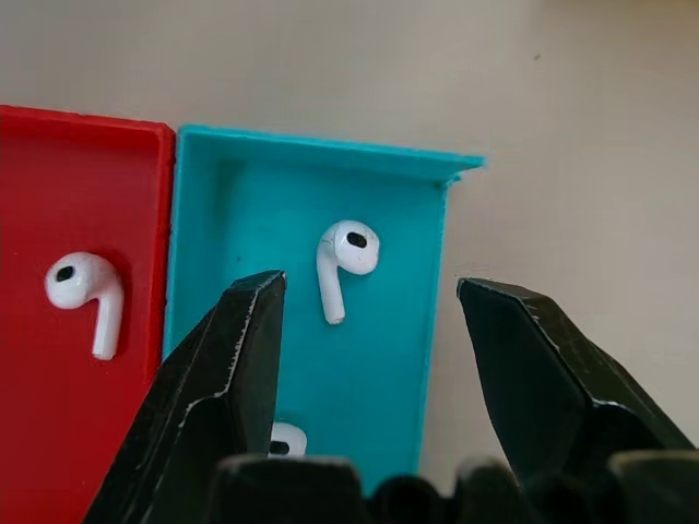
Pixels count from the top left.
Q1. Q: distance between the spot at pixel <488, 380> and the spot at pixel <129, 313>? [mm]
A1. about 102 millimetres

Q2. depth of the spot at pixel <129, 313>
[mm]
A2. about 128 millimetres

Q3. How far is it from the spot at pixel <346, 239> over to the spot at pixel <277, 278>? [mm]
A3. about 23 millimetres

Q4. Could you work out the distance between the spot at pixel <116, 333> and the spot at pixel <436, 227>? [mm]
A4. about 98 millimetres

